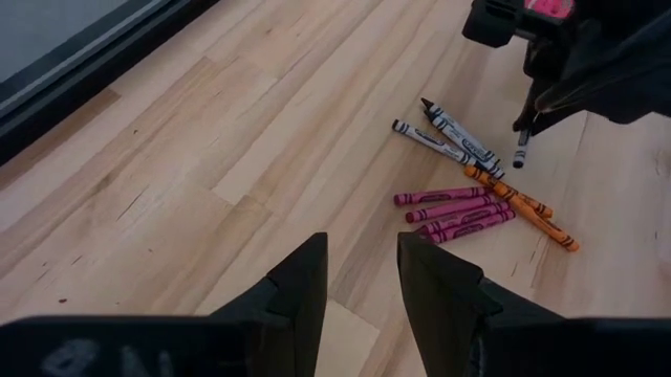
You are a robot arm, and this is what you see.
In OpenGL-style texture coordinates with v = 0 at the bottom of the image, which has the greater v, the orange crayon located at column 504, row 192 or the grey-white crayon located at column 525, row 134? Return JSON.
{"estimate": "the grey-white crayon"}

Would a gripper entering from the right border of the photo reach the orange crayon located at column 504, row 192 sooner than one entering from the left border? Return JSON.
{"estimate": "yes"}

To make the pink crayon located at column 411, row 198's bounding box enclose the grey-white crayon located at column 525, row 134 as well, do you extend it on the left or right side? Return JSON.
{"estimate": "right"}

